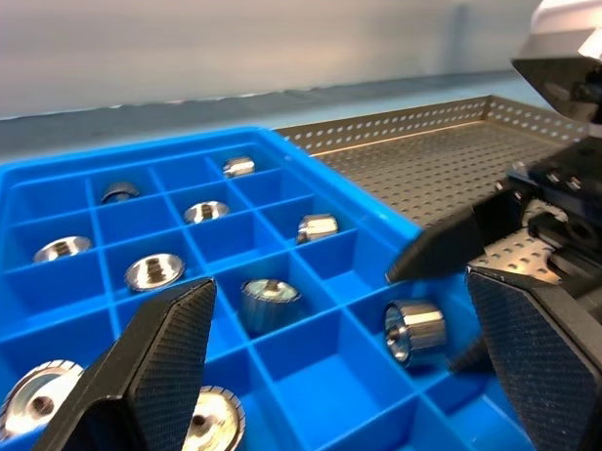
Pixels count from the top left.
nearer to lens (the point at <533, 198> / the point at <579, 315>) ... the point at <579, 315>
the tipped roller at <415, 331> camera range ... 18.4 cm
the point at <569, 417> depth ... 6.5 cm
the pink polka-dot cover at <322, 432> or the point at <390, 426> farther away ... pink polka-dot cover not found
